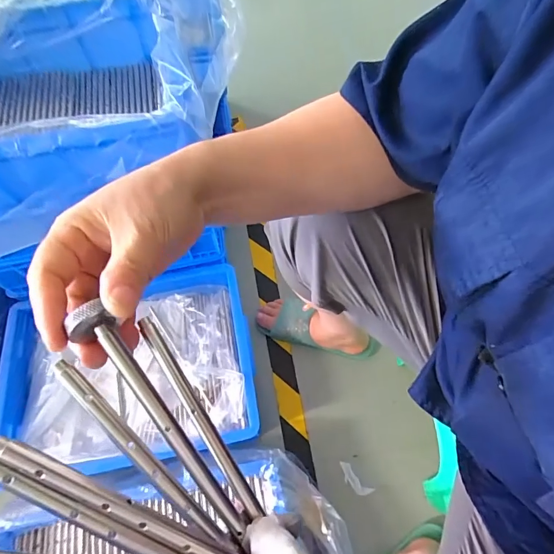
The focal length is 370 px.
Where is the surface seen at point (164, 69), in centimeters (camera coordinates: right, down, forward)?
(-14.1, -26.0, 46.4)

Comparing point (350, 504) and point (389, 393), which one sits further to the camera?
point (389, 393)

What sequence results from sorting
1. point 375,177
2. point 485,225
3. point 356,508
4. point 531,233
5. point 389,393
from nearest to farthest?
point 531,233 → point 485,225 → point 375,177 → point 356,508 → point 389,393

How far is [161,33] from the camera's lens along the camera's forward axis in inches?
18.45

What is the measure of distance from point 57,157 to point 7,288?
13.98 inches

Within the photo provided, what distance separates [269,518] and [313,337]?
0.483 metres

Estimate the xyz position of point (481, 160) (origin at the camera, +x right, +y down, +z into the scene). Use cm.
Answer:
(11.2, -6.4, 20.3)

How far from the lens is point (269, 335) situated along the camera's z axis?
734 mm

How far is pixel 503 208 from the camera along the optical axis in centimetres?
19.5

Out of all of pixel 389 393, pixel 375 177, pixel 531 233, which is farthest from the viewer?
pixel 389 393

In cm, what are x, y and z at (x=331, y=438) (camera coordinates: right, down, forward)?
(9.5, 28.3, 64.9)

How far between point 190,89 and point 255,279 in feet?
1.329

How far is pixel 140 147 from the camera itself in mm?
436

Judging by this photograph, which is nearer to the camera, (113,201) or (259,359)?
(113,201)

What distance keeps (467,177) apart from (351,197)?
113 mm

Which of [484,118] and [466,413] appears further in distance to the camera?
[466,413]

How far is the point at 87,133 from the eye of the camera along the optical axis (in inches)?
16.55

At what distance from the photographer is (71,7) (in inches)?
21.67

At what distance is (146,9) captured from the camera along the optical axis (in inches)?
22.21

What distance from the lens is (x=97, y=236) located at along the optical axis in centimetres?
20.5

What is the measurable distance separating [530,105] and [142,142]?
0.386 metres

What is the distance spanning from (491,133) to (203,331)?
1.776 feet

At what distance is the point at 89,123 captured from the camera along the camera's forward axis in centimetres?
42.5
